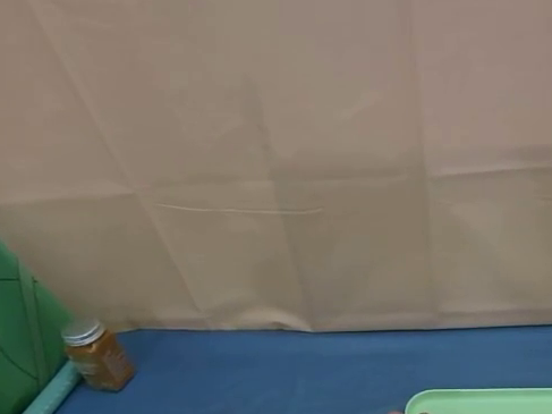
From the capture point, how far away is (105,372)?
741 mm

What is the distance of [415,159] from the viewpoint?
56.4 centimetres

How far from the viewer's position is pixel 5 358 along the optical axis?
0.75 meters

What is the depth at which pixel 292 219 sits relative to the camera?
2.151ft

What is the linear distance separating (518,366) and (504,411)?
93mm

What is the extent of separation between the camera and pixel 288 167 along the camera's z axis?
1.998ft

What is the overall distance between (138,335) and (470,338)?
1.567ft

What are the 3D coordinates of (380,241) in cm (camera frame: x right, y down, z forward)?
(12.1, 4.5, 63.9)

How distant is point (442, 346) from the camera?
0.69 m

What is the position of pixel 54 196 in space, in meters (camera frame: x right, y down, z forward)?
(-0.242, -0.009, 0.720)

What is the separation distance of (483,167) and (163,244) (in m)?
0.41

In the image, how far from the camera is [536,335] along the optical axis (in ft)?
2.21

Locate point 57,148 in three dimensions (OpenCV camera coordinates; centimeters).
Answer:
(-22.1, -6.5, 67.2)

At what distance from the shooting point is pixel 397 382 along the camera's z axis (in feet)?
2.09

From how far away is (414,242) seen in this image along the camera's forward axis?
629 millimetres

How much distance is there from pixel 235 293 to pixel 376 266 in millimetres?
203

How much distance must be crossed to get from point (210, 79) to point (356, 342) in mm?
412
